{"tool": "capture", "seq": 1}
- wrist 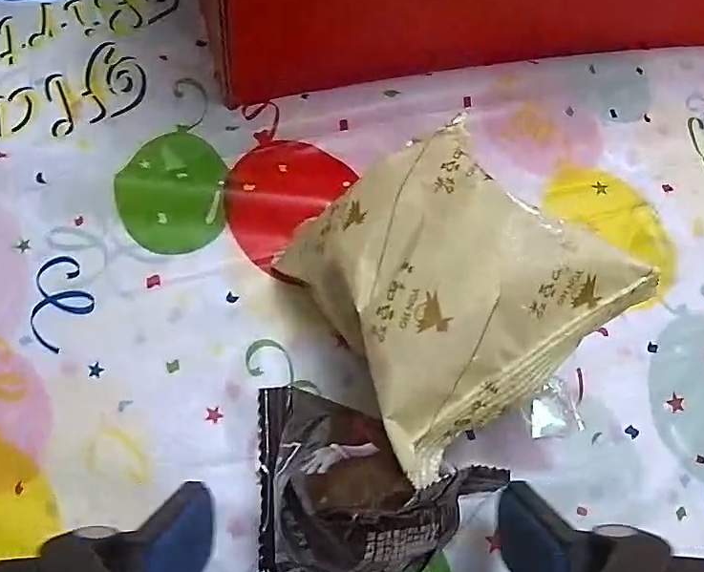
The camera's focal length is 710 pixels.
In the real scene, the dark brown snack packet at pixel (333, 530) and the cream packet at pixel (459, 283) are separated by 5.6 centimeters, point to point.
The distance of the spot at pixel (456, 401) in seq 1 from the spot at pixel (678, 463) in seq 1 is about 8.3 centimeters.
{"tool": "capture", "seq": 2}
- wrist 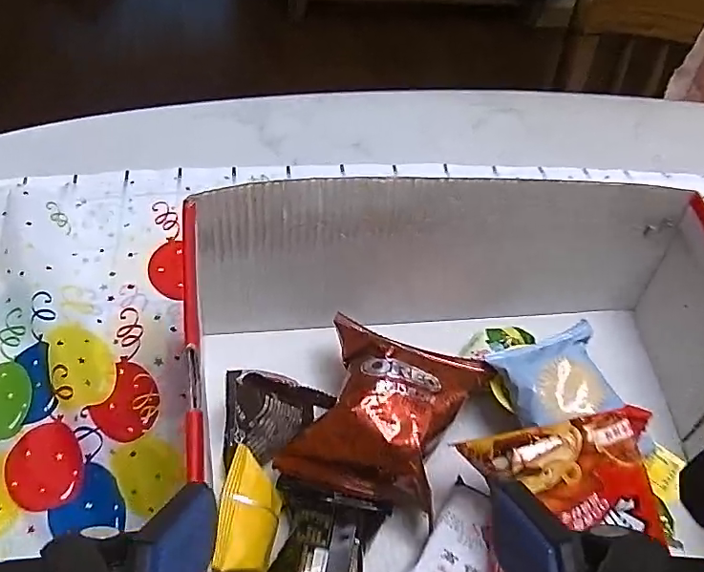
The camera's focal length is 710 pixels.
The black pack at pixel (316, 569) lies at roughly 29.3 centimeters from the camera.
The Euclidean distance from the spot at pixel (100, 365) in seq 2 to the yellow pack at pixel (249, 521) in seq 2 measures 14.2 centimeters.
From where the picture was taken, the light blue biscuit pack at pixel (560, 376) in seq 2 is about 34.6 centimeters away.
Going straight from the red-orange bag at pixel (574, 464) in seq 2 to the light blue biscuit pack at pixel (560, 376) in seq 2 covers 5.7 centimeters.
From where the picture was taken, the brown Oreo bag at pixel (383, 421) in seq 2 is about 32.0 centimeters away.
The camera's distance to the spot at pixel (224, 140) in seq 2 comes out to 51.8 centimeters.
